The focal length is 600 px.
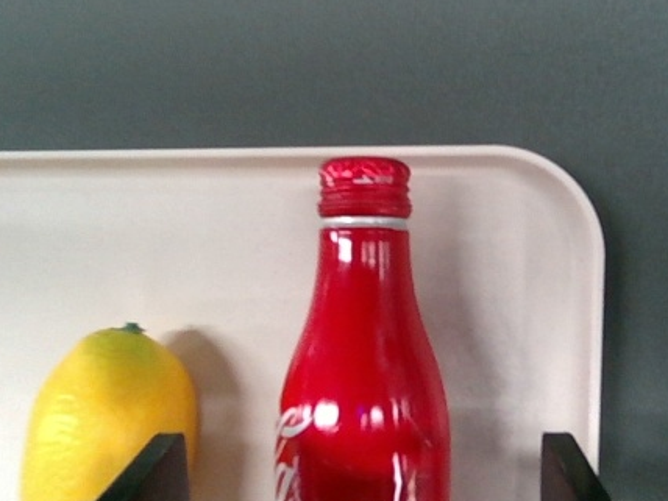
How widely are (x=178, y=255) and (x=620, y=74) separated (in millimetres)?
173

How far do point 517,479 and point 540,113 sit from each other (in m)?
0.12

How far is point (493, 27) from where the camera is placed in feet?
0.67

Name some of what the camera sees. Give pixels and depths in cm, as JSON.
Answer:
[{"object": "coke bottle", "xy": [361, 409], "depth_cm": 15.9}, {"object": "lemon", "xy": [105, 415], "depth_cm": 18.5}]

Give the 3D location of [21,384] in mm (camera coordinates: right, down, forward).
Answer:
(-127, 55, 259)

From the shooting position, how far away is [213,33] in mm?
240

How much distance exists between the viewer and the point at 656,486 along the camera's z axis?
0.602 ft

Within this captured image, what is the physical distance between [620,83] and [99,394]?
19.3 centimetres

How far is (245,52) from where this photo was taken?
0.23 meters

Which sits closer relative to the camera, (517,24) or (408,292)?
(408,292)

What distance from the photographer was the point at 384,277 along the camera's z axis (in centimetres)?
16.8

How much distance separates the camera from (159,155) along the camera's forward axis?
0.770ft

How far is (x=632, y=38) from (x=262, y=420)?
18.6 centimetres

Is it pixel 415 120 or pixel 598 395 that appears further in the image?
pixel 415 120

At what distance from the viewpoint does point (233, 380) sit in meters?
0.23

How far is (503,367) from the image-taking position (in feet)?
0.65

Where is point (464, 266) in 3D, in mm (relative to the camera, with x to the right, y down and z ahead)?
(45, 5, 204)
